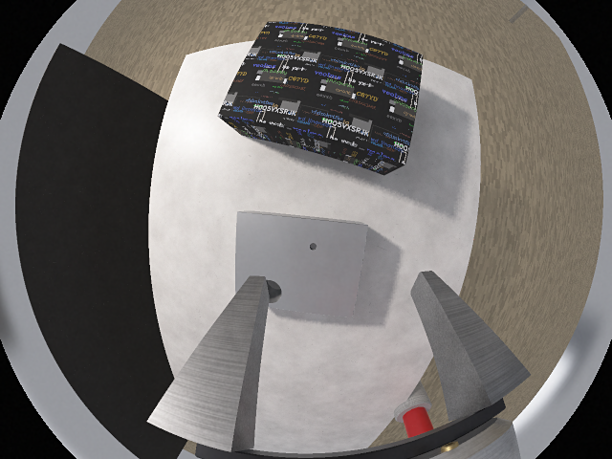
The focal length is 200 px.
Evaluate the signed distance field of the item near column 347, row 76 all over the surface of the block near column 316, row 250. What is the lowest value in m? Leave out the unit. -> 0.069
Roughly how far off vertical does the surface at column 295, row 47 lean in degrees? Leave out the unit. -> 90
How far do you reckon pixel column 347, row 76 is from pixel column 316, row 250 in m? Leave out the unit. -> 0.193
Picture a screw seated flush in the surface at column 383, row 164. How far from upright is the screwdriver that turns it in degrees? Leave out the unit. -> 90
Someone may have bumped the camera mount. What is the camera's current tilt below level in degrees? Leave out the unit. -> 82
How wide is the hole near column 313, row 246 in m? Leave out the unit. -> 0.008
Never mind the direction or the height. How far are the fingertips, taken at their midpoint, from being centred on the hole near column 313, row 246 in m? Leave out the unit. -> 0.024
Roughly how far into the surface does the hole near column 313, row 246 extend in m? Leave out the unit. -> 0.008
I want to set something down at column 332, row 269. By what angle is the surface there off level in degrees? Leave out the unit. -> 0
